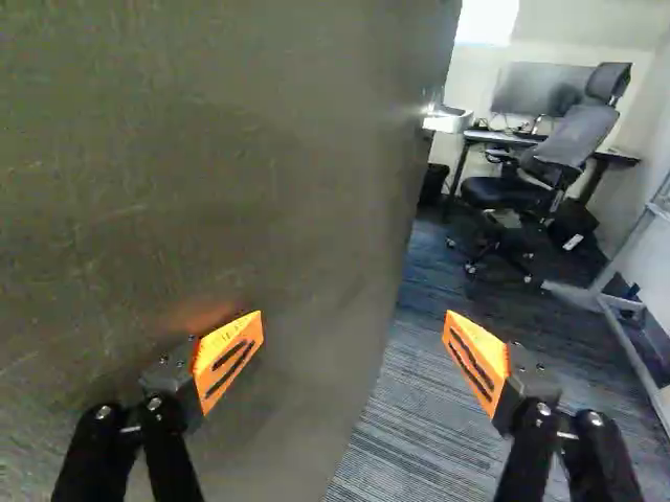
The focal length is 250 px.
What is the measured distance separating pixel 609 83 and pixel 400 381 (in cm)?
181.5

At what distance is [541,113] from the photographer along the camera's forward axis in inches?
81.21

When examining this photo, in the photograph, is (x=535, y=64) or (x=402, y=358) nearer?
(x=402, y=358)

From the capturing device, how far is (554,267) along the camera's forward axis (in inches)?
71.40

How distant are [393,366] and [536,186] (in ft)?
4.897

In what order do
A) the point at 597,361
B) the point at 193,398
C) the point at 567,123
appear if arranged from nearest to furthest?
the point at 193,398, the point at 597,361, the point at 567,123

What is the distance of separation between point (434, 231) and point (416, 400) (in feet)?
5.034

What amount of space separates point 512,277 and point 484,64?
185.5cm

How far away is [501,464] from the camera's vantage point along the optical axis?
0.818 meters

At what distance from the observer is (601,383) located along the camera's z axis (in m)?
1.067

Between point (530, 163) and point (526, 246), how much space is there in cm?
70.8

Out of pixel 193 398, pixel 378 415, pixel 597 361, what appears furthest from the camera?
pixel 597 361

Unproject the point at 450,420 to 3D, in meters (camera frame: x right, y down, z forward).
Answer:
(0.398, 0.600, 0.928)

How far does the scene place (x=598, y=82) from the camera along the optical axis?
1.268 meters

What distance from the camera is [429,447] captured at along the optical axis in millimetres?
854

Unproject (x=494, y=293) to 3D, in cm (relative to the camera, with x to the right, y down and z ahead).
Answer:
(92.8, 19.7, 153.4)

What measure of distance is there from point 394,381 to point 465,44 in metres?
2.689

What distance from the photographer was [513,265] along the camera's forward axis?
5.747 ft

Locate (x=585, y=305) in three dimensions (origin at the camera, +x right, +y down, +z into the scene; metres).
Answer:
(1.451, 0.267, 1.470)

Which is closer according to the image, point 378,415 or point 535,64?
point 378,415

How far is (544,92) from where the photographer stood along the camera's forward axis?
1.972m

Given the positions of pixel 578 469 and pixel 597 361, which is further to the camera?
pixel 597 361

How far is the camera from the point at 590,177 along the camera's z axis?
7.068 feet
